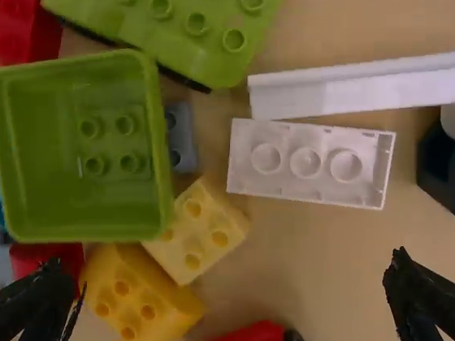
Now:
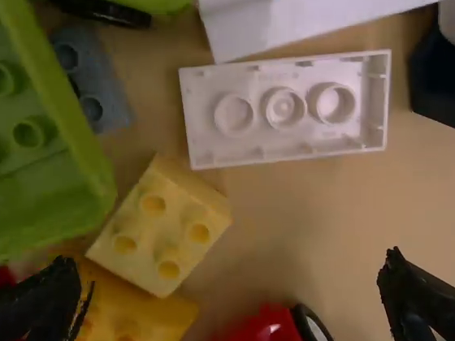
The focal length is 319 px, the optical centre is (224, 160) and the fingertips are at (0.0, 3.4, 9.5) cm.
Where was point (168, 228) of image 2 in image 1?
[199, 229]
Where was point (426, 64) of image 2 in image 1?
[428, 149]
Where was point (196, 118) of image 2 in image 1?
[238, 153]
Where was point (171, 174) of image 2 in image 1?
[211, 191]
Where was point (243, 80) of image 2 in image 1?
[277, 134]
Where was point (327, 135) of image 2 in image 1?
[336, 189]
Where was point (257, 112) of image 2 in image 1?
[283, 160]
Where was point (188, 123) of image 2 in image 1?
[232, 156]
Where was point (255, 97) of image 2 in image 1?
[284, 148]
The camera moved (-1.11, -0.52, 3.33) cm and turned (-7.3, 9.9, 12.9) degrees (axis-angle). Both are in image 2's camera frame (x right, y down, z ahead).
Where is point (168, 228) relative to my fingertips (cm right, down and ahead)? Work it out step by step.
In image 1: (199, 229)
Lens distortion: small
With the camera's turn undone = (199, 229) rotated by (7.3, -9.9, -12.9) degrees = (155, 199)
Parallax in y = 199 - 228 = -29 px
Pixels from centre = 199 - 160 = 39 px
Depth = (focal length * move down - pixels from centre * move ahead) / parallax = (319 * (-0.52) - 39 * 3.33) / (-29) = (-165.88 - 129.87) / (-29) = -295.75 / (-29) = 10.2 cm
Right of the camera = (x - centre x) * depth / focal length = (168 - 224) * 10.2 / 319 = -1.8 cm
Down from the camera = (y - centre y) * depth / focal length = (228 - 160) * 10.2 / 319 = 2.2 cm
Offset = (right, down, depth) - fingertips = (-1.8, 2.2, 10.2) - (0.0, 3.4, 9.5) = (-1.8, -1.2, 0.7) cm
Between the fingers? maybe
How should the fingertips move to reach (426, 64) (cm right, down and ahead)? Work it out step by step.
In image 1: (428, 149)
Lens distortion: small
With the camera's turn undone = (428, 149) rotated by (7.3, -9.9, -12.9) degrees = (350, 74)
Parallax in x = 350 - 426 = -76 px
Pixels from centre = 350 - 224 = 126 px
Depth = (focal length * move right - pixels from centre * move ahead) / parallax = (319 * (-1.11) - 126 * 3.33) / (-76) = (-354.09 - 419.58) / (-76) = -773.67 / (-76) = 10.2 cm
Right of the camera = (x - centre x) * depth / focal length = (426 - 224) * 10.2 / 319 = 6.5 cm
Down from the camera = (y - centre y) * depth / focal length = (64 - 160) * 10.2 / 319 = -3.1 cm
Offset = (right, down, depth) - fingertips = (6.5, -3.1, 10.2) - (0.0, 3.4, 9.5) = (6.5, -6.5, 0.7) cm
Between the fingers? no
